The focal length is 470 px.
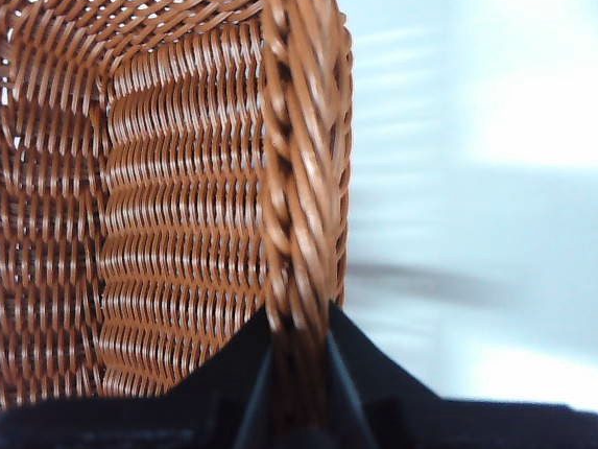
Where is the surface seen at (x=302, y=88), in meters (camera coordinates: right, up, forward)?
(0.001, 0.030, 0.104)

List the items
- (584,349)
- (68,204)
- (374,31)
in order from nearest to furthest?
(584,349), (374,31), (68,204)

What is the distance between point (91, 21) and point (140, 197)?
87mm

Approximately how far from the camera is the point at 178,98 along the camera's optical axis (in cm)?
22.2

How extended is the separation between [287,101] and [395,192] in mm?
118

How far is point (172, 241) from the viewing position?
22.2cm

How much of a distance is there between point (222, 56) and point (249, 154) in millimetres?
47

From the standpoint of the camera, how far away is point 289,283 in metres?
0.105

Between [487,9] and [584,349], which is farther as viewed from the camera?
[487,9]

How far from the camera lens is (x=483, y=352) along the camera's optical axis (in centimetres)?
18.9

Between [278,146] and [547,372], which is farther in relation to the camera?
[547,372]

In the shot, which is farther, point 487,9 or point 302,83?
point 487,9

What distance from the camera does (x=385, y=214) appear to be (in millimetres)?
216

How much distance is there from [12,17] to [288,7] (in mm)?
179

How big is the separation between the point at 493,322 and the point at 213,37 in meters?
0.169

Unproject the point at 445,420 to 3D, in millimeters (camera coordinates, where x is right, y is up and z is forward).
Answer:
(17, -23, 56)

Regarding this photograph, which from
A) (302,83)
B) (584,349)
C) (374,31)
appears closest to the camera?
(302,83)

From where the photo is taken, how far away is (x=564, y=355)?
0.173 metres

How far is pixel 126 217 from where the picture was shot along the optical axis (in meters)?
0.243

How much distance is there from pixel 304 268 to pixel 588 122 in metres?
0.134

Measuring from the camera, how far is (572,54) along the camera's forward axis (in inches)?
6.95

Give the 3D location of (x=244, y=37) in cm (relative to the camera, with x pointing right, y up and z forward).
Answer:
(-2.3, 8.0, 20.0)

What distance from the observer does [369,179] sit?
0.727 feet
